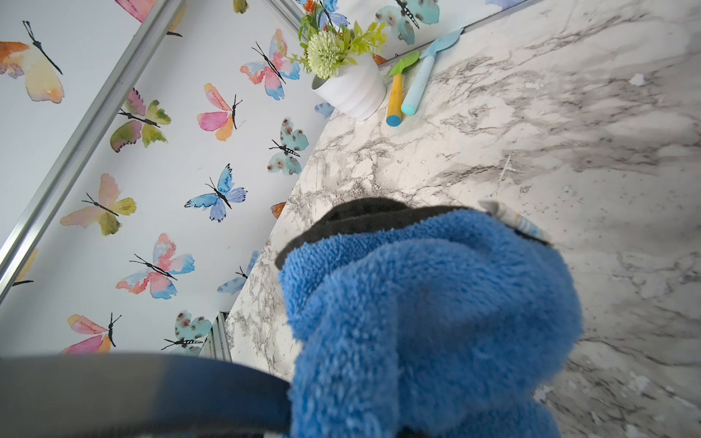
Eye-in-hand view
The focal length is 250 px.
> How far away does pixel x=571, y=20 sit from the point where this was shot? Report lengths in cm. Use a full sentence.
The camera is separated from pixel x=571, y=20 by 28 centimetres.
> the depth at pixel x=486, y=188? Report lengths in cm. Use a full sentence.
The distance between the lens and pixel x=486, y=188 is 27 centimetres.
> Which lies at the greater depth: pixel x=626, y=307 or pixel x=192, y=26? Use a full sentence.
Of pixel x=626, y=307 and pixel x=192, y=26, the one sitting further away is pixel x=192, y=26.
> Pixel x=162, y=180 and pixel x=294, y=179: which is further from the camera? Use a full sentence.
Of pixel x=162, y=180 and pixel x=294, y=179, the more distant from the viewpoint is pixel x=294, y=179.
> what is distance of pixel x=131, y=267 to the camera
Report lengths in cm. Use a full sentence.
The z-distance from the camera to pixel x=131, y=267 is 56 centimetres.
